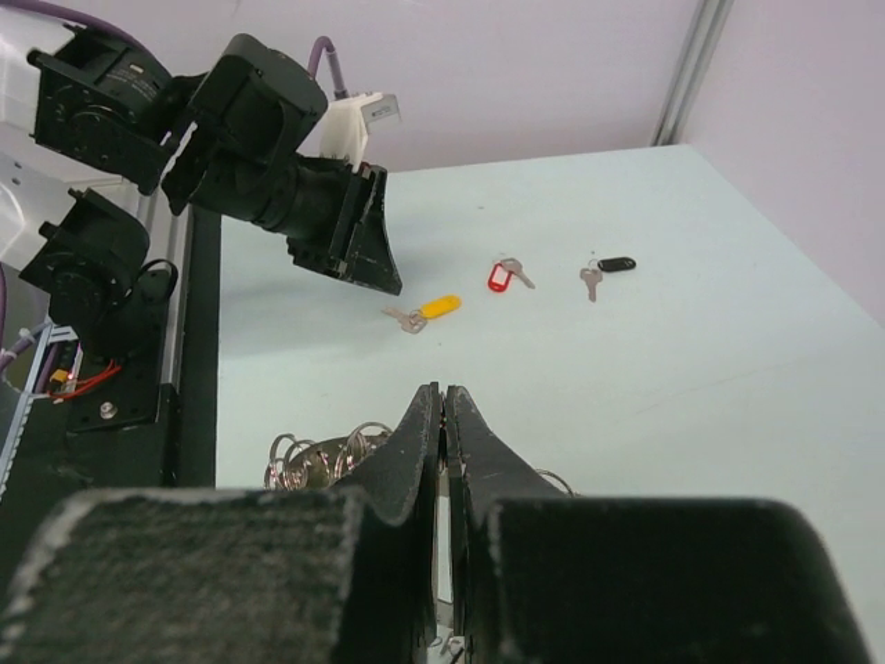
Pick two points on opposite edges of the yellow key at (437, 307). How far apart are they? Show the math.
Physical size ~ 4.7 cm
Endpoints: (420, 314), (459, 300)
Size in pixels = sqrt((459 - 420)**2 + (314 - 300)**2) = 41 px
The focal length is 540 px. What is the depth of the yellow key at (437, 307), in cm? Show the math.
Distance = focal length * physical size / size in pixels = 540 * 4.7 / 41 = 61.9 cm
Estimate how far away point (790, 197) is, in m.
0.684
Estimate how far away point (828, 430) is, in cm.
50.4
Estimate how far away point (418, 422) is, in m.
0.112
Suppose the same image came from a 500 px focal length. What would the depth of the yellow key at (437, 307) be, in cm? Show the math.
Distance = focal length * physical size / size in pixels = 500 * 4.7 / 41 = 57.3 cm
